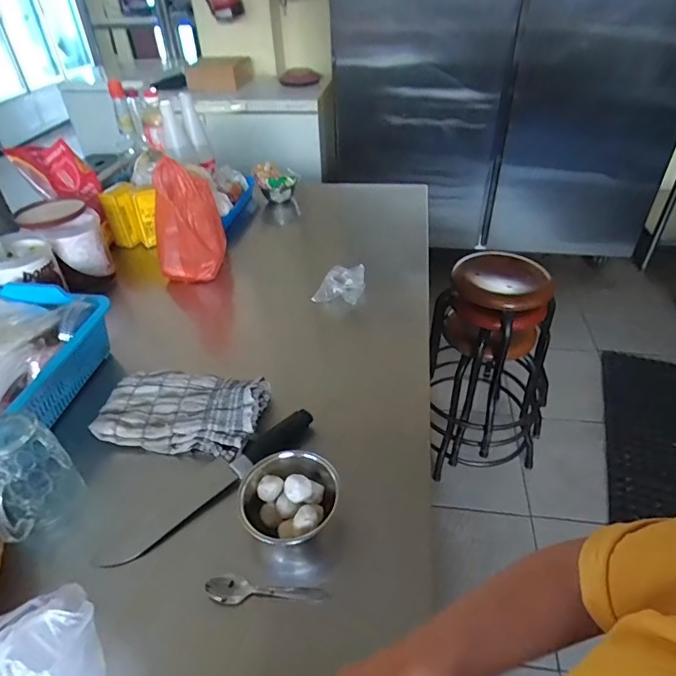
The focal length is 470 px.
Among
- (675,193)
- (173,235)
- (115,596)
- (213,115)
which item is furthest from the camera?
(213,115)

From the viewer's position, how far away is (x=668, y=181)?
6.566 feet

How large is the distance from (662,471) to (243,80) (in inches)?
100.81

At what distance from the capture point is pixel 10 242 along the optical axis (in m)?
0.873

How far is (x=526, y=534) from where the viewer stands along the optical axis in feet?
4.613

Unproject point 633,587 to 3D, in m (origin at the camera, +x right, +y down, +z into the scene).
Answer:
(0.173, 0.146, 0.277)

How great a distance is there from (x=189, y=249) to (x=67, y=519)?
523 mm

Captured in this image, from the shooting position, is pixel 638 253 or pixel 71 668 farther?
pixel 638 253

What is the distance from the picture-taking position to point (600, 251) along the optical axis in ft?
7.156

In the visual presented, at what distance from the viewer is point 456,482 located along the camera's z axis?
1466 millimetres

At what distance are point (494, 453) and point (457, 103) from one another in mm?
1923

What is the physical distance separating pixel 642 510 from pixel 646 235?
1.330 metres

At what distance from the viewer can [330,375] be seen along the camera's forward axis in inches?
69.02

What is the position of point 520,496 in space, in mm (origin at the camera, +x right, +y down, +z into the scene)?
(550, 478, 1432)

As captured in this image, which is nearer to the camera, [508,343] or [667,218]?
[508,343]

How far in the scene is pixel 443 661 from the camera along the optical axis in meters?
0.335

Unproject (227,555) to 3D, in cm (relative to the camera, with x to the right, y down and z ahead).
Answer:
(-12.6, 24.6, 53.7)

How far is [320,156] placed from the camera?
8.213 ft

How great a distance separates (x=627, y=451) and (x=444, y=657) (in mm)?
1519

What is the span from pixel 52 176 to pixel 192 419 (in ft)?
2.355

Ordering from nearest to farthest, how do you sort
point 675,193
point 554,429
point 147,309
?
point 147,309, point 554,429, point 675,193

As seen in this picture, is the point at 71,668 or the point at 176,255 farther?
the point at 176,255

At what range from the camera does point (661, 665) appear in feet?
0.660
